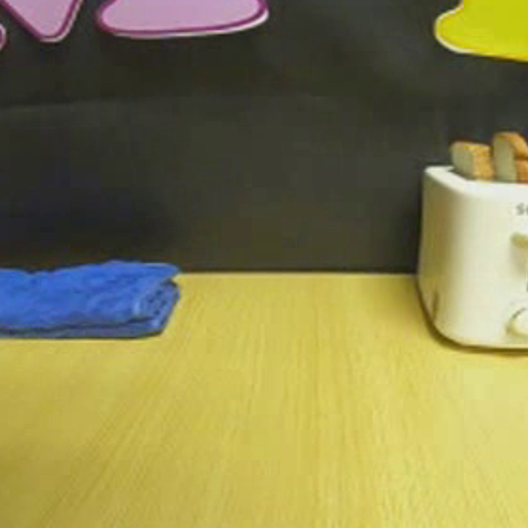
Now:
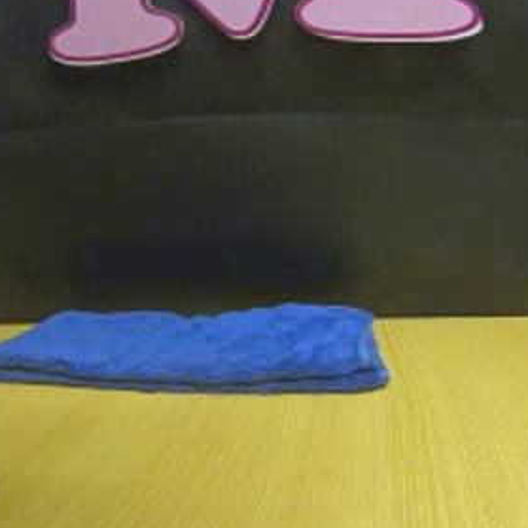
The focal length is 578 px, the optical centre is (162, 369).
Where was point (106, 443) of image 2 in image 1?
out of view
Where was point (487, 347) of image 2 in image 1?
[271, 298]
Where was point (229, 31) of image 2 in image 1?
[42, 35]
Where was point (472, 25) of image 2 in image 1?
[257, 16]
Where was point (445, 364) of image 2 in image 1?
[226, 315]
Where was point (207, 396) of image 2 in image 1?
[8, 340]
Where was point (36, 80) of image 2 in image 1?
out of view
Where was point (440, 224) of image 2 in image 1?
[237, 189]
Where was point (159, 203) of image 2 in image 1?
out of view
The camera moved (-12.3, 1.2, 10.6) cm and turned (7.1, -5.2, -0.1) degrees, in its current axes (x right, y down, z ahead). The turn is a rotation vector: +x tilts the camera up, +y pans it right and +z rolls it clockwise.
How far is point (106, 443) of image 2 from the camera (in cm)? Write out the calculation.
In image 1: out of view, so can't triangulate
Depth ~ 34.8 cm
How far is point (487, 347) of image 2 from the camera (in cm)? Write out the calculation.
In image 1: (271, 298)
Lens distortion: too large to triangulate
Depth ~ 42.9 cm
